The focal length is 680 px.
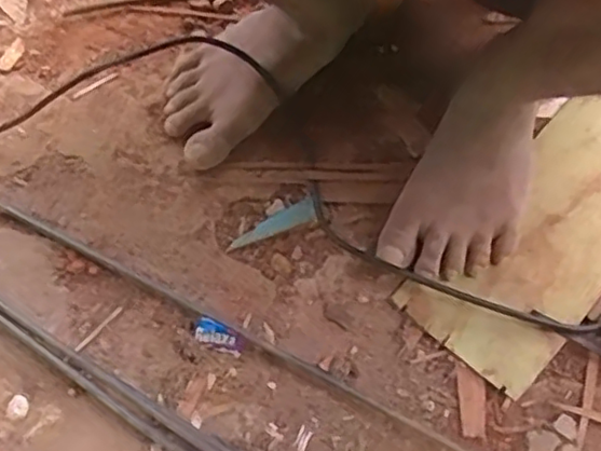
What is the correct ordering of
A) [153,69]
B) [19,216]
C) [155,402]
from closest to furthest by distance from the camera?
[155,402] < [19,216] < [153,69]

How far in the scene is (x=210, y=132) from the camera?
61.0 centimetres

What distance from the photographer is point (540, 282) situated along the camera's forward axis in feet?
1.92

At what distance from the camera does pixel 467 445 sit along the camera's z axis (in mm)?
540

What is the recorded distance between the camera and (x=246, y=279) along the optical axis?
584mm

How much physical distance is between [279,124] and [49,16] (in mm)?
266

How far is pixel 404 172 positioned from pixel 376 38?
153mm

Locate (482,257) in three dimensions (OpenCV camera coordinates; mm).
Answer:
(155, 27, 582)

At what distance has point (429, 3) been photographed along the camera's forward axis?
0.70m

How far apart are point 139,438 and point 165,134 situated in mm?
271

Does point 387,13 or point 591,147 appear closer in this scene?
point 591,147

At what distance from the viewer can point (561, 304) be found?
1.895 feet

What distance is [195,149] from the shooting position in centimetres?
60.8

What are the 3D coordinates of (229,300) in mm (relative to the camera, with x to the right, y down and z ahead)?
(-61, 64, 575)

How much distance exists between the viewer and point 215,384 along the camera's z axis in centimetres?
54.6

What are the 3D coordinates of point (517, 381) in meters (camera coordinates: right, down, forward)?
(0.174, 0.125, 0.551)

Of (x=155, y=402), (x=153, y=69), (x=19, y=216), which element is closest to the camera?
(x=155, y=402)

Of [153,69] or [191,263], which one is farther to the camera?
[153,69]

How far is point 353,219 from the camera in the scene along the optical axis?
0.61 metres

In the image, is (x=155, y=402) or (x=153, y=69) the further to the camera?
(x=153, y=69)

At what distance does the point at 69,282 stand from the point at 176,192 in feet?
0.40

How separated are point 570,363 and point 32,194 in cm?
48.4

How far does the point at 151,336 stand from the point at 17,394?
115mm
